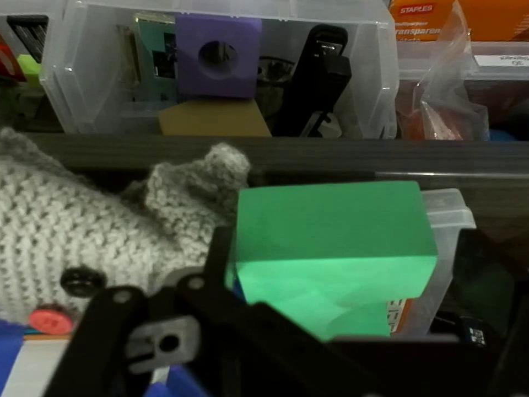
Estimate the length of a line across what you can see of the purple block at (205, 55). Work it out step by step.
True size ≈ 7.4 cm
Endpoints: (176, 54), (258, 57)
Size in pixels = sqrt((258 - 176)^2 + (57 - 54)^2) = 82 px
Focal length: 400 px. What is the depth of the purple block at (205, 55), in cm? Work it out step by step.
Distance from the camera = focal length * true size / size in pixels = 400 * 7.4 / 82 = 36.1 cm
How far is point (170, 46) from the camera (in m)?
0.404
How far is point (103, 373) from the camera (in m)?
0.081
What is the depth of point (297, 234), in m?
0.153
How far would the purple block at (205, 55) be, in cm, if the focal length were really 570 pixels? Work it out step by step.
Distance from the camera = focal length * true size / size in pixels = 570 * 7.4 / 82 = 51.4 cm
